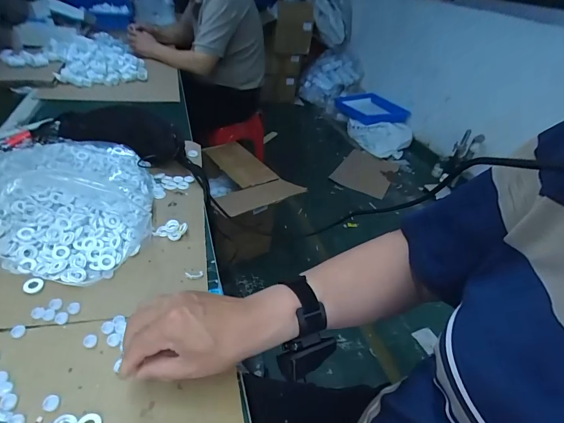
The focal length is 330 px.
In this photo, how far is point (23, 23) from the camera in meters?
1.23

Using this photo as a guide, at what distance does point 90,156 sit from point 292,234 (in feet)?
3.83

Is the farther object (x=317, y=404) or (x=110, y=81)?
(x=110, y=81)

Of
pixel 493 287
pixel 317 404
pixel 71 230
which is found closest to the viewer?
pixel 493 287

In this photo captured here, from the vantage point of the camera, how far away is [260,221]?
1.60 m

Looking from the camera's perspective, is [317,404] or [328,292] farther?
[317,404]

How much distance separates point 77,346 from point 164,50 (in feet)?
4.24

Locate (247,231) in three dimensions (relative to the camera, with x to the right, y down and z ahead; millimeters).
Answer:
(-161, 91, 1535)

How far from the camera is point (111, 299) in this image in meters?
0.43

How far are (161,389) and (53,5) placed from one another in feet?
5.66

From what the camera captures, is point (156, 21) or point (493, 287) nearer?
point (493, 287)

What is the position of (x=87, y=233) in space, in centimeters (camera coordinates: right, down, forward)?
(-29.7, 3.3, 48.7)

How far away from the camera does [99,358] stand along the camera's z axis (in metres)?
0.37

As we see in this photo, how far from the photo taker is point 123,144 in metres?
0.66

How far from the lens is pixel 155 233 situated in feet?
1.77

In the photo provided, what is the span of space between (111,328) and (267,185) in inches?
36.41

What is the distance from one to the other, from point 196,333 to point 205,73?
123.1cm

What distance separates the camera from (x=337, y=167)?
2225mm

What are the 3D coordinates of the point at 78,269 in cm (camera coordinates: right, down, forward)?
(-28.4, 8.2, 44.7)

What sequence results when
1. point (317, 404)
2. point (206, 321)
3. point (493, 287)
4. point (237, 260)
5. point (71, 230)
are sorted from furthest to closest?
point (237, 260)
point (317, 404)
point (71, 230)
point (206, 321)
point (493, 287)

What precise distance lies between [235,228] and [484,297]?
50.37 inches

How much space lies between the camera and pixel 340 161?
2.30 metres

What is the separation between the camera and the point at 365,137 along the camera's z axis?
2.50m
